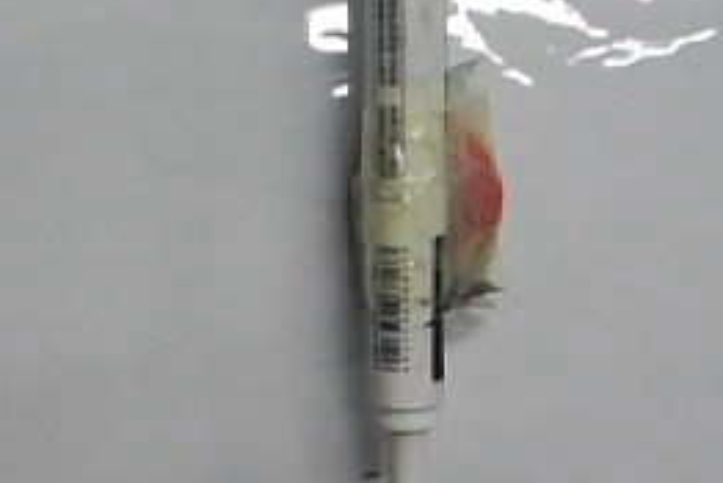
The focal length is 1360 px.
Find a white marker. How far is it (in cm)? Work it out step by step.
Location: (404, 208)
Opposite edges: (362, 155), (442, 155)
Apparent size = 442 − 362 = 80 px
Physical size ≈ 1.5 cm
Distance = focal length × physical size ÷ apparent size = 1360 × 1.5 ÷ 80 = 25.5 cm
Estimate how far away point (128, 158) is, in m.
0.267
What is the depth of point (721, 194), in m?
0.275
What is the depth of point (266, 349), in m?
0.275
